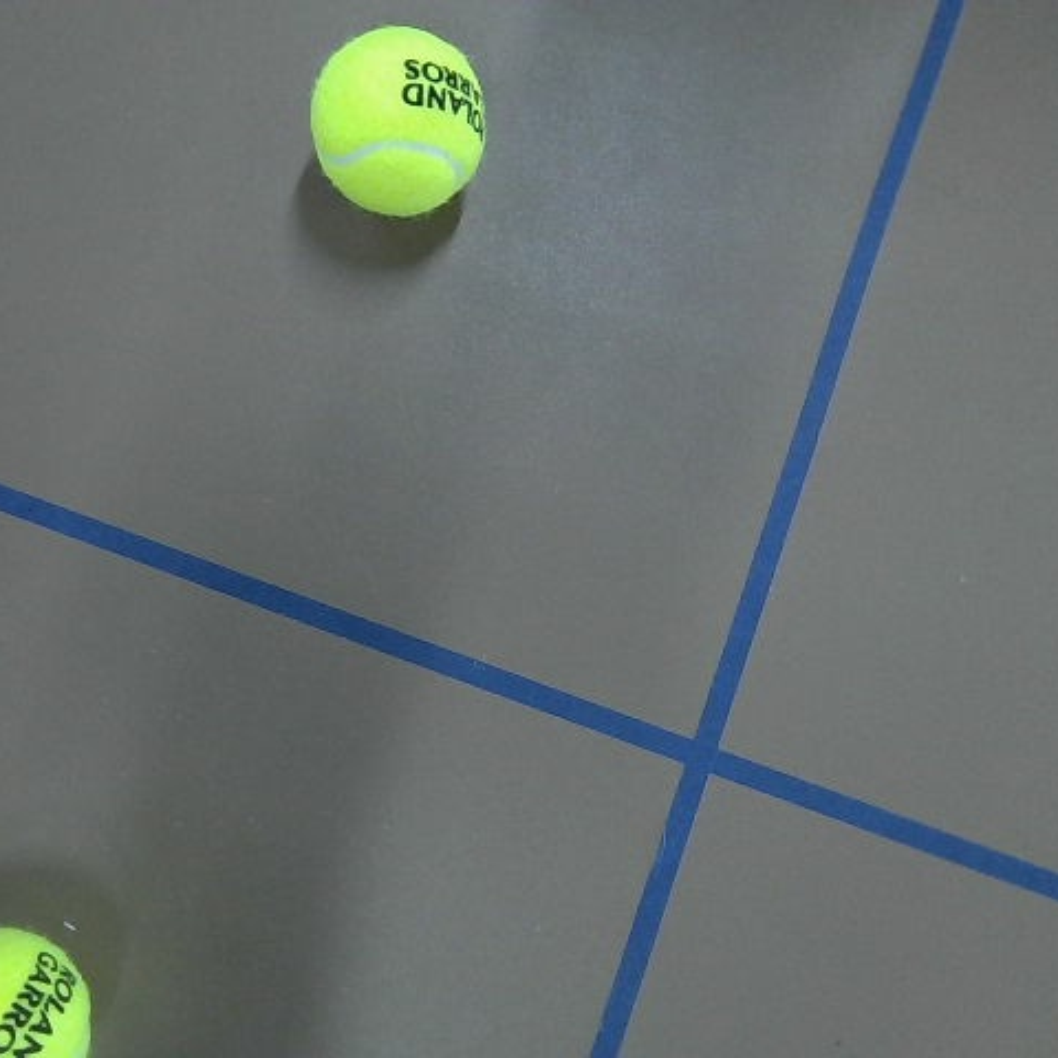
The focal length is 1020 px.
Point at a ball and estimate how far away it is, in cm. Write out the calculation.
Pixel: (400, 100)
Endpoints: (311, 122), (483, 122)
Apparent size = 483 − 311 = 172 px
Real size ≈ 6.4 cm
Depth = focal length × real size ÷ apparent size = 1020 × 6.4 ÷ 172 = 38.0 cm
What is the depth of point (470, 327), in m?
0.42
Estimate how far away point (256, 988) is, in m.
0.39
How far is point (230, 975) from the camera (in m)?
0.39
